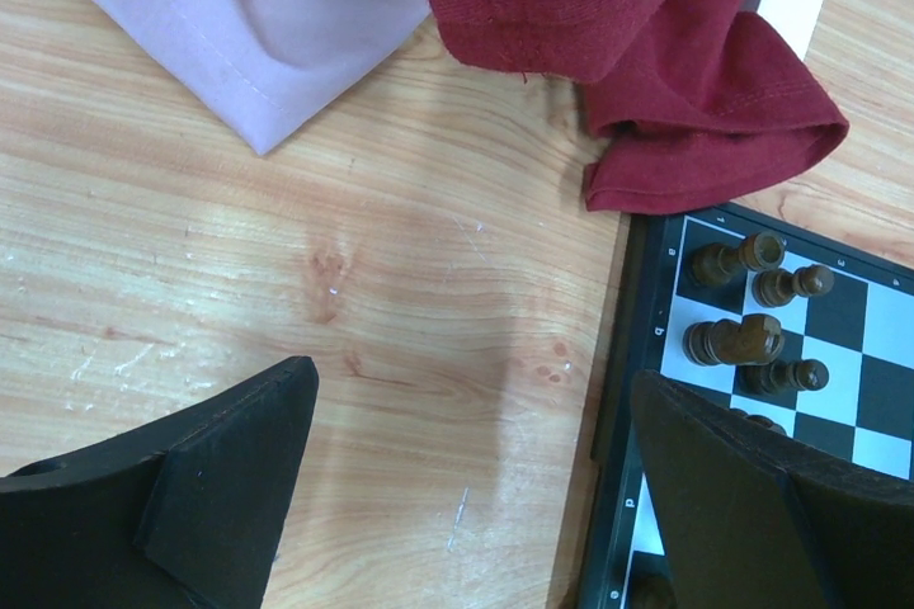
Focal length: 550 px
Robot, how far forward along the approach axis is the board seen at (903,333) from your fingertips? No need to be exact. Write numbers in words.
Answer:
sixty-seven millimetres
What's the horizontal offset of the board seen at (903,333) from the tool tip in this view? No need to be exact. Write numbers in words.
Answer:
one hundred eighty-nine millimetres right
How far from the tips of my gripper is the pink garment seen at (268,56)? No need to be exact. Write numbers in words.
Answer:
one hundred eighteen millimetres
